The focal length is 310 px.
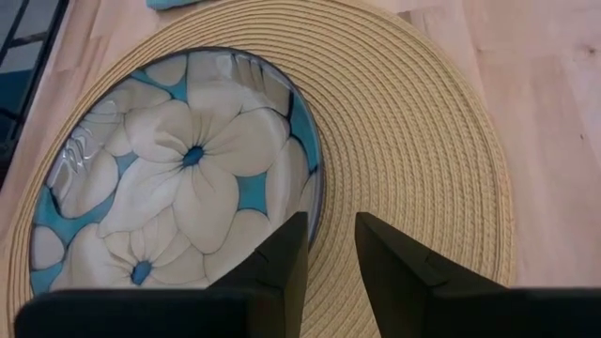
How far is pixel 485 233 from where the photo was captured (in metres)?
0.158

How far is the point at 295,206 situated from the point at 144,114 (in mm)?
153

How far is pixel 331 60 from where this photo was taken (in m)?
0.223

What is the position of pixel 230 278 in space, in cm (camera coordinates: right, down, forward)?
(-1.5, 2.1, 6.1)

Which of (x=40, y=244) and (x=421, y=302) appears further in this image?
(x=40, y=244)

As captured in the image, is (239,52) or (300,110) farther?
(239,52)

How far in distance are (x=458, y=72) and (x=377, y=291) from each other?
0.166 m

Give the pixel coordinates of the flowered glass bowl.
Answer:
(188, 178)

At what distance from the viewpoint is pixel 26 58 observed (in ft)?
1.128

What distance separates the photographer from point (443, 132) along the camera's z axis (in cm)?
18.2

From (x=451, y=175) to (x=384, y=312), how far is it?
0.118 meters

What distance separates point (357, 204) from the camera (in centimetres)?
18.1

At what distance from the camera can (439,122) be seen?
0.185 meters

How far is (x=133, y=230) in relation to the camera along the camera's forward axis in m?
0.208

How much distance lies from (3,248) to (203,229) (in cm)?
19.6

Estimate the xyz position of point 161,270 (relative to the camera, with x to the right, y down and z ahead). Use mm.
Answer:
(-90, 63, 192)

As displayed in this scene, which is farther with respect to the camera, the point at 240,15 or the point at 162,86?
the point at 240,15

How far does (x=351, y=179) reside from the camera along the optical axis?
0.614ft
